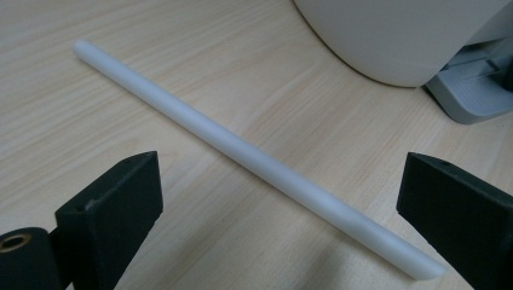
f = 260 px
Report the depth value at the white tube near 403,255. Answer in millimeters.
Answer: 113 millimeters
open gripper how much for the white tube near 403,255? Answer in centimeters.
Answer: 1 centimeter
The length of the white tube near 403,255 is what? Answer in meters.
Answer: 0.23 meters
